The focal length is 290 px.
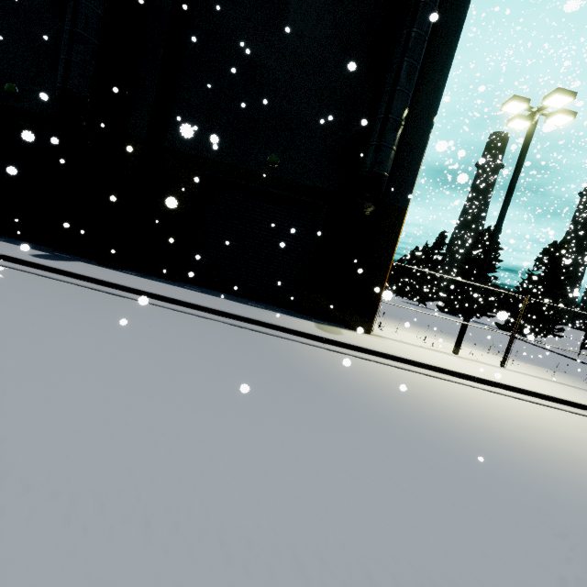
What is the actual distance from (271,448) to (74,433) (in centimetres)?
223

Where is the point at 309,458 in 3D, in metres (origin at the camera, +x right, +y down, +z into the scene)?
(0.21, 2.11, 3.76)

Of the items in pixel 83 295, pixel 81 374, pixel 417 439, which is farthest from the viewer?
pixel 83 295

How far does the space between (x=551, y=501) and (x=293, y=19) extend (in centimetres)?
1490

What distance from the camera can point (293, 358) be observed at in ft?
24.1

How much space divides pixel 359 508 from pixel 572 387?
44.3 feet

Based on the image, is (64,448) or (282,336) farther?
(282,336)

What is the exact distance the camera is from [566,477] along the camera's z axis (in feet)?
16.5

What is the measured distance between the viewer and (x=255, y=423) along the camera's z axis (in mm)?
4230

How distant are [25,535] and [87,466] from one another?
0.70m

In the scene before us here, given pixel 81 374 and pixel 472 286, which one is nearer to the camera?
pixel 81 374

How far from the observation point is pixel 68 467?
2.76 metres

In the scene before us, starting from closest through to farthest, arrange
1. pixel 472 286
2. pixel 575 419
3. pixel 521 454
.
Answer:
pixel 521 454 < pixel 575 419 < pixel 472 286

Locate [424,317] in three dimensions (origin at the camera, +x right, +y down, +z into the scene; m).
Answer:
(11.94, 2.22, 26.81)

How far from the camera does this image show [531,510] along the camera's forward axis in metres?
3.92

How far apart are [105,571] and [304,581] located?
57.4 inches

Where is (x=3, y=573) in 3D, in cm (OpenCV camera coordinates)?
(-188, 181, 190)

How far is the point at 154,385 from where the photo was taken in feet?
14.8

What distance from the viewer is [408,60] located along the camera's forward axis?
888 cm

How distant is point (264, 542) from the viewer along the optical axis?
2539mm

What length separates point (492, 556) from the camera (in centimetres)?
301

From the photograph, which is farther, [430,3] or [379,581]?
[430,3]

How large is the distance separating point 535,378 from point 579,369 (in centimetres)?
1024
